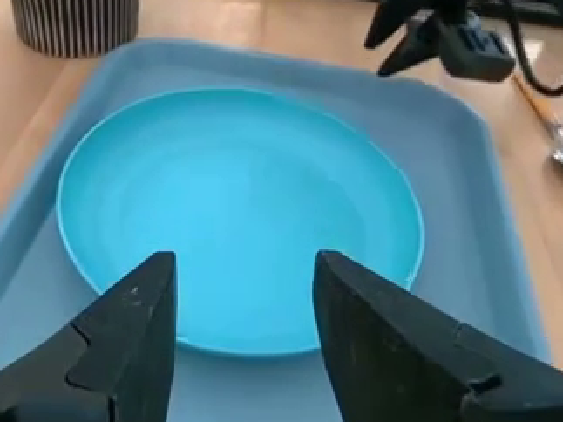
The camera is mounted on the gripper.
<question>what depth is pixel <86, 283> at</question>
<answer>roughly 35.4 cm</answer>
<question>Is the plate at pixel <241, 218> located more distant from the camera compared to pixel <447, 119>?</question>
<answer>no</answer>
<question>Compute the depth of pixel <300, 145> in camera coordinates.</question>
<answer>roughly 47.4 cm</answer>
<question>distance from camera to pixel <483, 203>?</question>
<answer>roughly 47.2 cm</answer>
